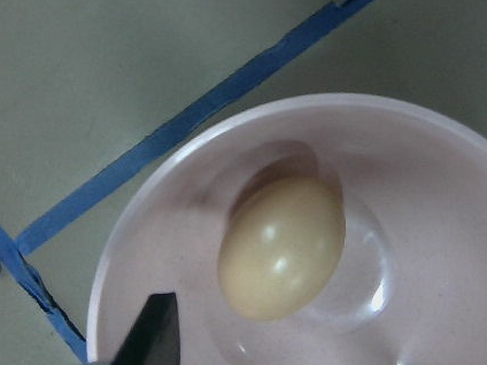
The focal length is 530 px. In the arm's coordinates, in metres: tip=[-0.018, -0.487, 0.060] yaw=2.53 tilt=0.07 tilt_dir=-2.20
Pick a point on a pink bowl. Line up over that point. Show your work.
Pink bowl: at (450, 226)
Spot straight below the gripper: (330, 270)
Error right in the image ≈ 0.047 m
Error up in the image ≈ 0.012 m
Image right, in the arm's axes = (cos(yaw), sin(yaw)) = (cos(2.53), sin(2.53)) = (-0.819, 0.574)
Image up, in the arm's axes = (-sin(yaw), cos(yaw)) = (-0.574, -0.819)
Move = error right × image right + error up × image up = 0.047 × (-0.819, 0.574) + 0.012 × (-0.574, -0.819) = (-0.045, 0.017) m
Goal = tip + move = (-0.018, -0.487) + (-0.045, 0.017) = (-0.063, -0.470) m
Distance to move = √((-0.045)² + 0.017²) = 0.048 m
Lined up to begin with (within 0.02 m)? 0.048 ≥ 0.02, so no
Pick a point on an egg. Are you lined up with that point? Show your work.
Egg: at (283, 243)
Spot straight below the gripper: (330, 270)
Error right in the image ≈ -0.017 m
Error up in the image ≈ 0.010 m
Image right, in the arm's axes = (cos(yaw), sin(yaw)) = (cos(2.53), sin(2.53)) = (-0.819, 0.574)
Image up, in the arm's axes = (-sin(yaw), cos(yaw)) = (-0.574, -0.819)
Move = error right × image right + error up × image up = -0.017 × (-0.819, 0.574) + 0.010 × (-0.574, -0.819) = (0.008, -0.018) m
Goal = tip + move = (-0.018, -0.487) + (0.008, -0.018) = (-0.010, -0.505) m
Distance to move = √(0.008² + (-0.018)²) = 0.01970 m
Lined up (within 0.02 m)? 0.01970 < 0.02, so yes
